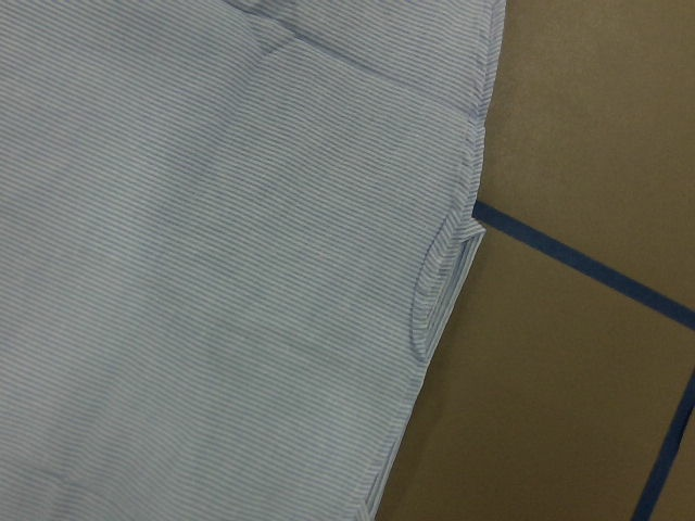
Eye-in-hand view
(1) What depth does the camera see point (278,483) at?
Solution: 9.6 inches
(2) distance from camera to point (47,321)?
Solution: 9.5 inches
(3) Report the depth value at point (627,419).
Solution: 10.9 inches
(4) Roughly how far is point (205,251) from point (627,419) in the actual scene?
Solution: 9.6 inches
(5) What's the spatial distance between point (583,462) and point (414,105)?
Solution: 8.4 inches
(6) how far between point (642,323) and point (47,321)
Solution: 12.3 inches
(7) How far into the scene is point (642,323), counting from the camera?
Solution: 11.0 inches
